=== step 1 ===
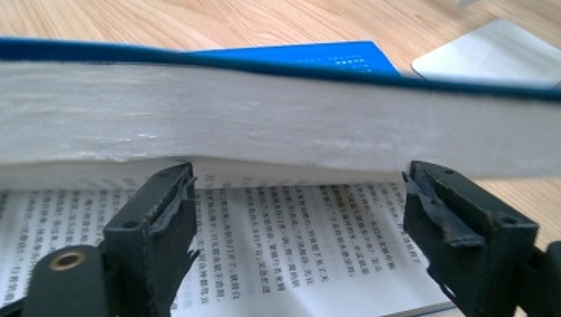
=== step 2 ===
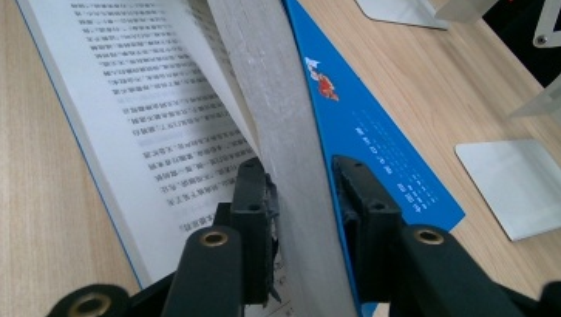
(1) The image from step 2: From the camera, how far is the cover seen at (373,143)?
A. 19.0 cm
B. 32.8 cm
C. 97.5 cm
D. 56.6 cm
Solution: A. 19.0 cm
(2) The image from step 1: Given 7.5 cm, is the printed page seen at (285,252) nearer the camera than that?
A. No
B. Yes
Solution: A. No
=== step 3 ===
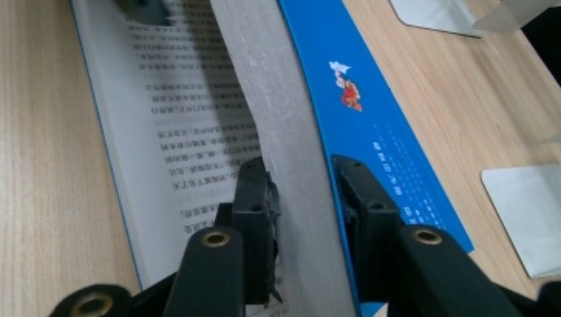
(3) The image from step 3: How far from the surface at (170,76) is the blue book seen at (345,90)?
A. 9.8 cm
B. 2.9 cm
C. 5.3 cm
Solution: A. 9.8 cm
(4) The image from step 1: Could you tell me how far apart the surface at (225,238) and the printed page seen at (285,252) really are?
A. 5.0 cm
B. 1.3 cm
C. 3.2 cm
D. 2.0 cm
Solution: C. 3.2 cm
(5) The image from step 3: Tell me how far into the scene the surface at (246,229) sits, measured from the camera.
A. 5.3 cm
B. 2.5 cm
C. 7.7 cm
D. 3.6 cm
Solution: C. 7.7 cm
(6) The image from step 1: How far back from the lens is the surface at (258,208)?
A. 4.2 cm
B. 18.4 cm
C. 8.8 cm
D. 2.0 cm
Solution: B. 18.4 cm
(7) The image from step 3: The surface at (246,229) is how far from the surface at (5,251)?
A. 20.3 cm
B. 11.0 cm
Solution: B. 11.0 cm
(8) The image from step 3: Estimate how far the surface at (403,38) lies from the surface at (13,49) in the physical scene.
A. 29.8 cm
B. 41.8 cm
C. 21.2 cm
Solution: A. 29.8 cm
